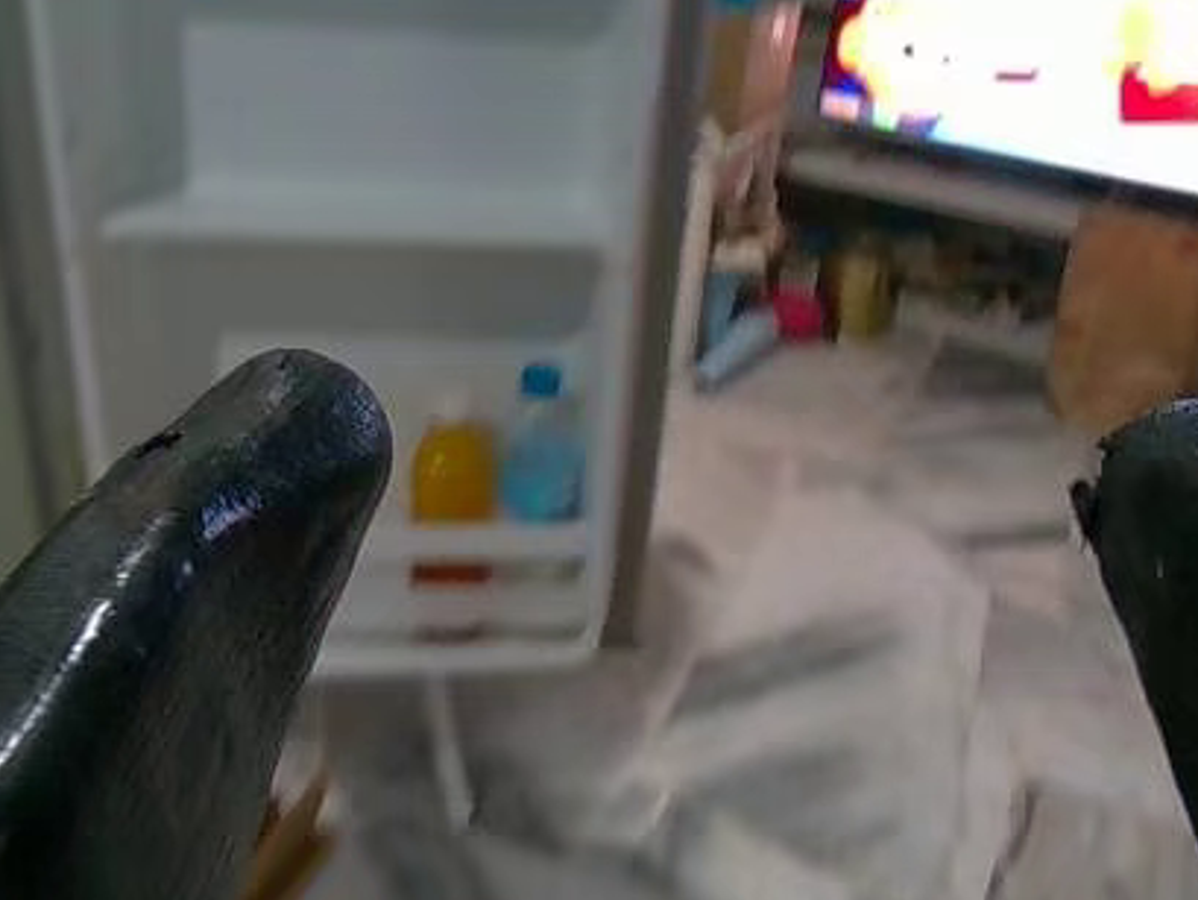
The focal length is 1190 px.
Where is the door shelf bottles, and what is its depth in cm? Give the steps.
Position in the image: (452, 473)
Edge pixels: (454, 420), (454, 523)
Apparent size = 523 − 420 = 103 px
True size ≈ 7.4 cm
Depth = focal length × true size / apparent size = 1190 × 7.4 / 103 = 85.5 cm
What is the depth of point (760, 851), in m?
1.104
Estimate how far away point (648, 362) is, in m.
0.826
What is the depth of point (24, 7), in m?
0.661
